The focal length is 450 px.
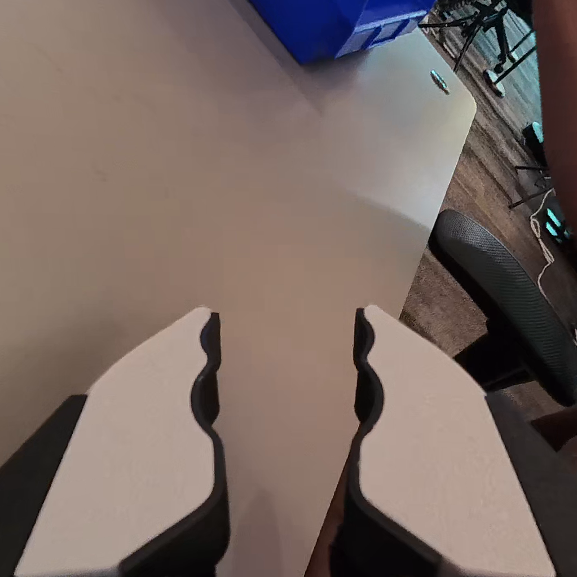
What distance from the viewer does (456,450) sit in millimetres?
76

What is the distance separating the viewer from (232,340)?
21.9 cm

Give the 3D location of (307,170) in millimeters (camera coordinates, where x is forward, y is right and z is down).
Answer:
(328, 13, -78)

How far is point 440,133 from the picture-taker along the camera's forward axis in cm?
51.7

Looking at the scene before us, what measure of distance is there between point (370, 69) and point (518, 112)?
3.870 metres

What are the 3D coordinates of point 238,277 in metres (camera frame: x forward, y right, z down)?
(0.242, -0.026, -0.004)

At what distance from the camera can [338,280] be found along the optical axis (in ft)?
0.953

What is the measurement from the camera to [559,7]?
0.349 metres

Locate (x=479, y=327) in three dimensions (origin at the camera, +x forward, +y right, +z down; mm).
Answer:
(1824, 775, 173)

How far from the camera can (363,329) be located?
12.0 cm

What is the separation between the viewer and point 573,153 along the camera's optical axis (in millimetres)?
363

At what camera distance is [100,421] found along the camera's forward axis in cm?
8.4

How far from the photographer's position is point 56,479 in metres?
0.071
